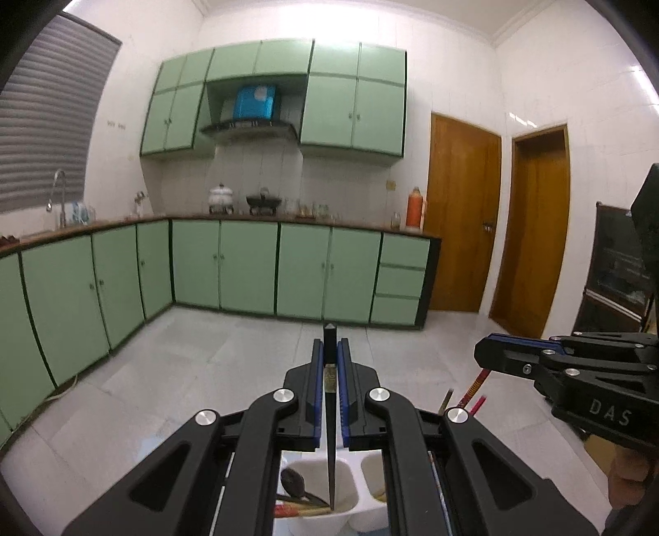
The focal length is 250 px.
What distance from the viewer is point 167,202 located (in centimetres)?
218.6

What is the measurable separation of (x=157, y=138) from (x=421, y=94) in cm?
255.7

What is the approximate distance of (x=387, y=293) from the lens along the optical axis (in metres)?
1.88

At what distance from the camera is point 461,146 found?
204.9cm

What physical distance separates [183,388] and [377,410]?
133.1 cm

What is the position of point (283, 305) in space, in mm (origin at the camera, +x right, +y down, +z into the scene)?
(-348, 194, 1922)

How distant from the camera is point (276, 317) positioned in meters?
1.99

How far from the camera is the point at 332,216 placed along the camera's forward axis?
2233 millimetres

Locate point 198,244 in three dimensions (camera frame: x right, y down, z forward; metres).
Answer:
(-1.031, -0.282, 1.790)

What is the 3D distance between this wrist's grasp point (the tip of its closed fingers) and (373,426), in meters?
0.07

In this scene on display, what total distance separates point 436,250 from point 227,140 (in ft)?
6.74

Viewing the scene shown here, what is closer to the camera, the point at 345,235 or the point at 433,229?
the point at 345,235

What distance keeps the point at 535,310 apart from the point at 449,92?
7.754ft

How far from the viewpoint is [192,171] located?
83.40 inches

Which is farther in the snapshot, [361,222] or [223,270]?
[361,222]

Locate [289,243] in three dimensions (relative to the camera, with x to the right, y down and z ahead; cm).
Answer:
(-28.3, -26.8, 178.7)

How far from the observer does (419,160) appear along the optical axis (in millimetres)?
2107

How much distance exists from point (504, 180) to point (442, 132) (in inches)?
34.16

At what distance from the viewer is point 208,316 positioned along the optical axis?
1861 millimetres

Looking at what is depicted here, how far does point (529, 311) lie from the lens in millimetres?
1902

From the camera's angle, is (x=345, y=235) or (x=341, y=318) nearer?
(x=345, y=235)

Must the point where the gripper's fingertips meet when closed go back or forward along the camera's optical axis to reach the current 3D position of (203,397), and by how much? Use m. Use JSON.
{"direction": "forward", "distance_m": 0.892}

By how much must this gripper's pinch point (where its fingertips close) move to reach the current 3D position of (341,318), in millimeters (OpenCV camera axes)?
(94, 263, 1816)

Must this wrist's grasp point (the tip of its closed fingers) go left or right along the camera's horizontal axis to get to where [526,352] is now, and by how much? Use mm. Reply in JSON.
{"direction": "right", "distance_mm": 99}

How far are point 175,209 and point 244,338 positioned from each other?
162.8 cm
